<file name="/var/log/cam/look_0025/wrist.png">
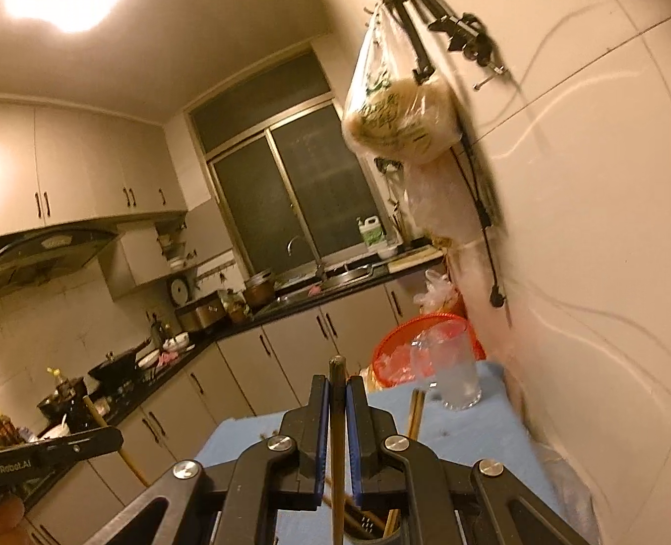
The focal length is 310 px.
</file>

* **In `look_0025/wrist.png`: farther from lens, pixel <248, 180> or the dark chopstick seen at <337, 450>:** pixel <248, 180>
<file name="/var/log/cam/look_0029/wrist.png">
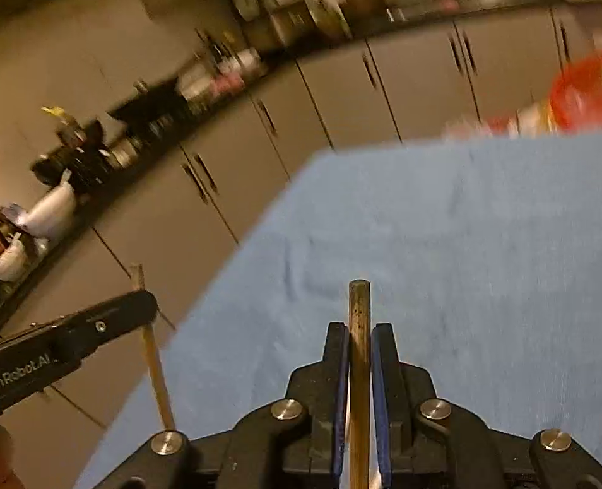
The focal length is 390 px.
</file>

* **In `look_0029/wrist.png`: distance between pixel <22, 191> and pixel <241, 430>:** 154 cm
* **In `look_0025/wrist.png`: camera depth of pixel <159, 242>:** 190 cm
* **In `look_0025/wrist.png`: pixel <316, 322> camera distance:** 165 cm
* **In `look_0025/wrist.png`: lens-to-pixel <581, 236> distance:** 28 cm
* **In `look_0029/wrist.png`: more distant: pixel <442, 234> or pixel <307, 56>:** pixel <307, 56>
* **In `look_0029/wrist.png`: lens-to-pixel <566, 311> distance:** 25 cm
